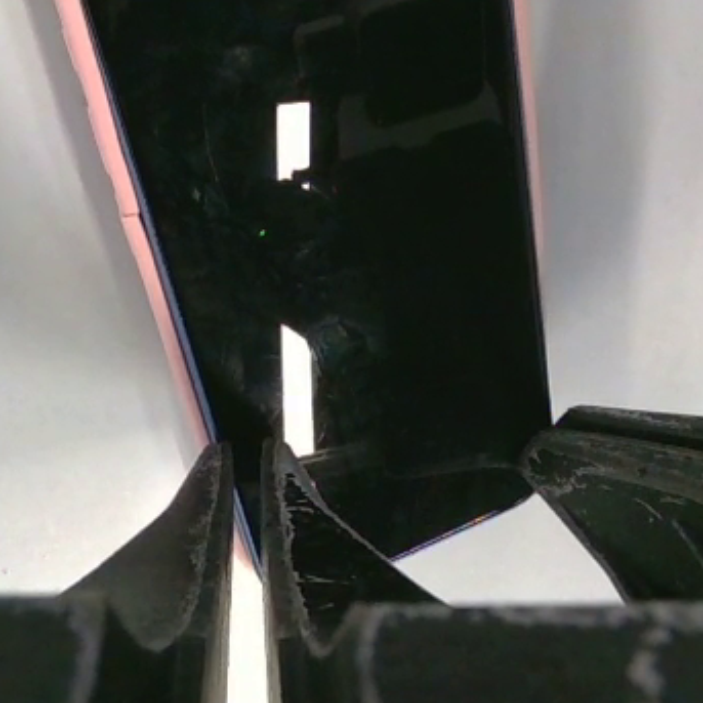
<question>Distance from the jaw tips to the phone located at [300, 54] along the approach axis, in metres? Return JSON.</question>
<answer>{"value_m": 0.040}</answer>
